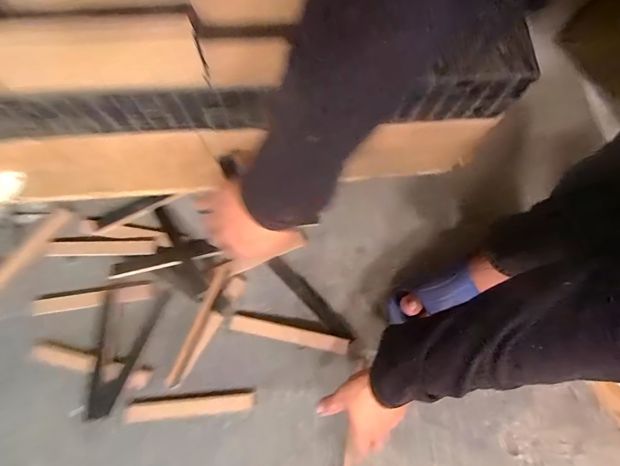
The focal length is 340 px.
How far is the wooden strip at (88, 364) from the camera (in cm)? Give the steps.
Endpoints: (32, 347), (150, 381)
Actual size: about 17.4 cm
Apparent size = sqrt((150 - 32)^2 + (381 - 347)^2) = 123 px
Depth = focal length * actual size / apparent size = 340 * 17.4 / 123 = 48.1 cm
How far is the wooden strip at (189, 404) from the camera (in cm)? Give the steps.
Endpoints: (123, 412), (255, 398)
Actual size: about 18.5 cm
Apparent size = sqrt((255 - 123)^2 + (412 - 398)^2) = 133 px
Depth = focal length * actual size / apparent size = 340 * 18.5 / 133 = 47.3 cm
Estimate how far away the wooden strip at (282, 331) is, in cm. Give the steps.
Endpoints: (231, 319), (349, 345)
Actual size: about 18.0 cm
Apparent size = sqrt((349 - 231)^2 + (345 - 319)^2) = 121 px
Depth = focal length * actual size / apparent size = 340 * 18.0 / 121 = 50.6 cm
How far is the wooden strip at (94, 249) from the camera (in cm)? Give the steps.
Endpoints: (47, 249), (156, 247)
Actual size: about 17.0 cm
Apparent size = sqrt((156 - 47)^2 + (249 - 247)^2) = 109 px
Depth = focal length * actual size / apparent size = 340 * 17.0 / 109 = 53.0 cm
